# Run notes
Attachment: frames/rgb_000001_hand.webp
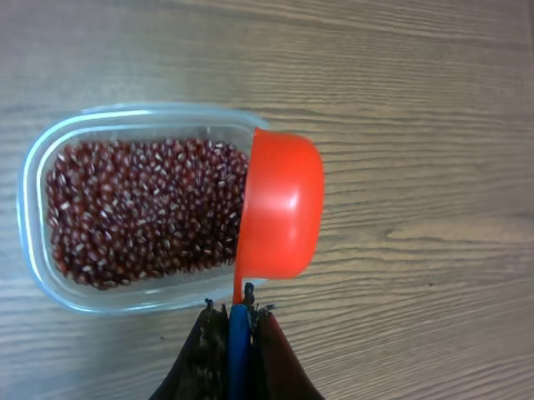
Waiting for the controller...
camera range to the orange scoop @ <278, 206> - 12.3 centimeters
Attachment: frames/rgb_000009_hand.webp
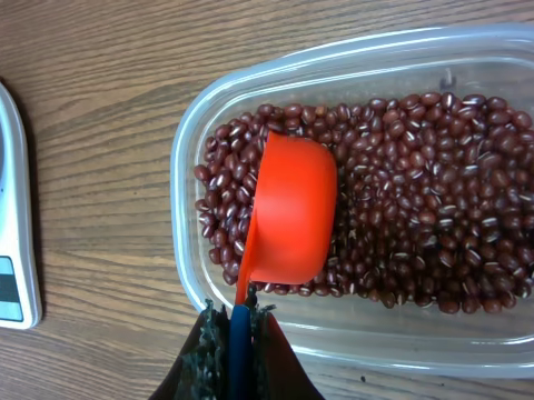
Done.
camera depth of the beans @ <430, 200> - 16.5 centimeters
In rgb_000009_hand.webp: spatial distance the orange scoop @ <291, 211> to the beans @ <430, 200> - 7.3 centimeters
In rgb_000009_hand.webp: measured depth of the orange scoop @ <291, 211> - 12.9 centimeters
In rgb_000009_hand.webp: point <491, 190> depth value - 15.3 centimeters
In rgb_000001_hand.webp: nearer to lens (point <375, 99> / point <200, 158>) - point <200, 158>
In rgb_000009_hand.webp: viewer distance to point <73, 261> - 27.6 centimeters
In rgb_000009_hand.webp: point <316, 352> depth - 14.1 centimeters
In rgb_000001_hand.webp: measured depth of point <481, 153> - 42.4 centimeters
